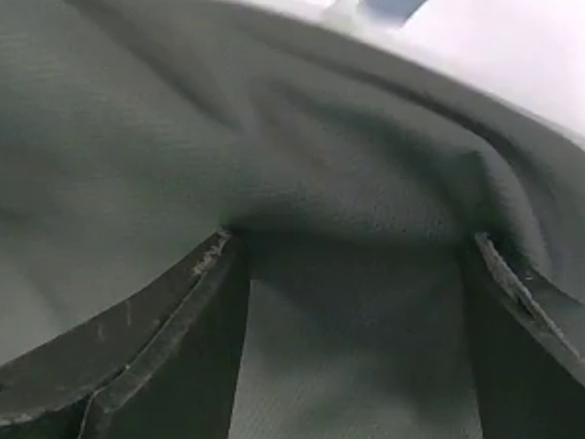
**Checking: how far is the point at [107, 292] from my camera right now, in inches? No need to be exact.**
Maybe 7 in.

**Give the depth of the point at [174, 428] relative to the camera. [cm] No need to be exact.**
10 cm.

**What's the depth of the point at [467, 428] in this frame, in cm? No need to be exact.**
Depth: 16 cm.

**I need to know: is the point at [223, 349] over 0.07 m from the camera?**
Yes.

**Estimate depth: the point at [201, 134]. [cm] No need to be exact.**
Roughly 15 cm from the viewpoint.

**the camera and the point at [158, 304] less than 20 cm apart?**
Yes.

